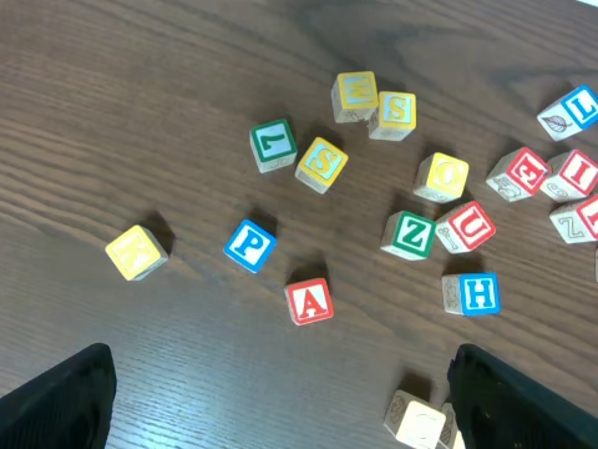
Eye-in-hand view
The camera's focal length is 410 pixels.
**Question:** If someone slid the yellow-topped cube at (355,95) over to the yellow cube at (322,164), would it travel up or down in the frame?
**Answer:** down

**Question:** Give the sideways direction in the photo in which the yellow-topped cube at (355,95) must be moved to align with the gripper.
**Answer:** left

**Question:** Say the gripper slides left. Does it end up farther from the yellow cube at (322,164)?
**Answer:** Yes.

